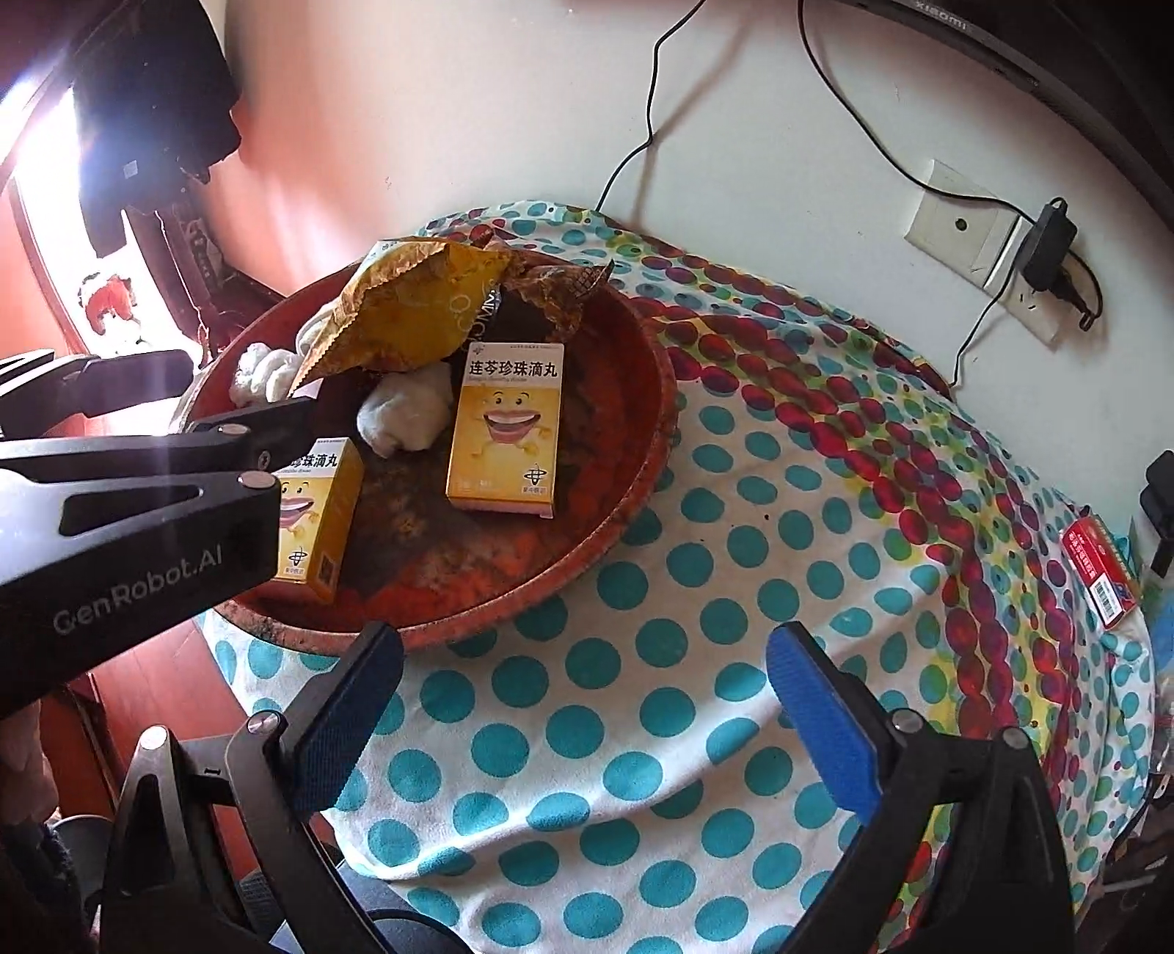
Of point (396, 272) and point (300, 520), point (300, 520) is lower.
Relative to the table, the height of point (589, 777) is 0.0 cm.
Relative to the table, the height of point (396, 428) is 2.9 cm.
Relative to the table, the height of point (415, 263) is 11.4 cm.
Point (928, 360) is 2.0 cm above the table.
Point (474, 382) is 4.7 cm above the table.
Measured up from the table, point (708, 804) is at 0.0 cm.
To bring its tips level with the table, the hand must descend 7.5 cm.
